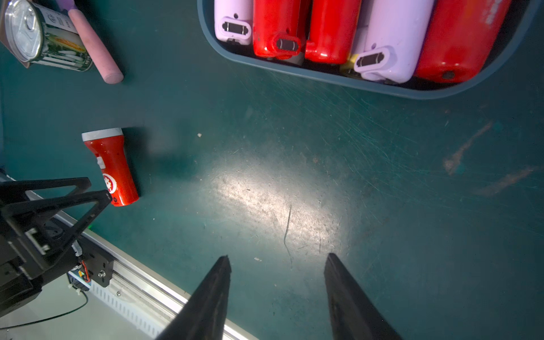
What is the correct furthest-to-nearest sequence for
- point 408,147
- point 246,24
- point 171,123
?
point 171,123, point 408,147, point 246,24

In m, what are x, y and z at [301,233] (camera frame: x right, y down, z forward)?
(0.042, 0.087, 0.256)

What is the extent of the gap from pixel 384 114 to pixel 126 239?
46.3cm

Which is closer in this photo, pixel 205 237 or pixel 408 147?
pixel 408 147

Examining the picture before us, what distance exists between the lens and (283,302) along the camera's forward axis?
282mm

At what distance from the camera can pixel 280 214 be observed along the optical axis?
0.260 m

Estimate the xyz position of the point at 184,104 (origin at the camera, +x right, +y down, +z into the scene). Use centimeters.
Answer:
(-12.5, -8.1, 27.5)

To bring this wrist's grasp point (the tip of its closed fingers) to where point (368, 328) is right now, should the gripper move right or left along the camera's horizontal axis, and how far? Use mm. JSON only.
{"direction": "right", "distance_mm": 24}

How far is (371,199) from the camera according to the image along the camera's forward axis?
224mm

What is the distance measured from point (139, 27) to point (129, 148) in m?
0.173

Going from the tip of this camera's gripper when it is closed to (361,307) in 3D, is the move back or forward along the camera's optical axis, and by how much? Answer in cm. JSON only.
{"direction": "back", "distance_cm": 3.1}

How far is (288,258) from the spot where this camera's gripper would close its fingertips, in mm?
189

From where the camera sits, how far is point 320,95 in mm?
222

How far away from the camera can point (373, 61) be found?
131mm

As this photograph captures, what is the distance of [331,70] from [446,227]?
0.201m

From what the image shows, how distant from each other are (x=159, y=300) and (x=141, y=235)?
0.120 meters

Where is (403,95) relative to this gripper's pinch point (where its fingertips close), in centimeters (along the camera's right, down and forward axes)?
(9.4, -9.9, 4.8)

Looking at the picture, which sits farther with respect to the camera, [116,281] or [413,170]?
[116,281]

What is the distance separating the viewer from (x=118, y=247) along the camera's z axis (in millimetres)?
369

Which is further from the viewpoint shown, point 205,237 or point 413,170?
point 205,237

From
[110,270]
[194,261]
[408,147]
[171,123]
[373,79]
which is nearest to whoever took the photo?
[373,79]

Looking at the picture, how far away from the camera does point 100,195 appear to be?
0.233 metres

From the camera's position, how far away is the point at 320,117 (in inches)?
8.88

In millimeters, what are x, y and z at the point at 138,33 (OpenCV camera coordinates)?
(-194, -178, 278)

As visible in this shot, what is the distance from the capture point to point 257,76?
0.239 metres

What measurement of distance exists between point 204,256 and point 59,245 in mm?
171

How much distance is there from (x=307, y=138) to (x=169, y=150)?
0.213 m
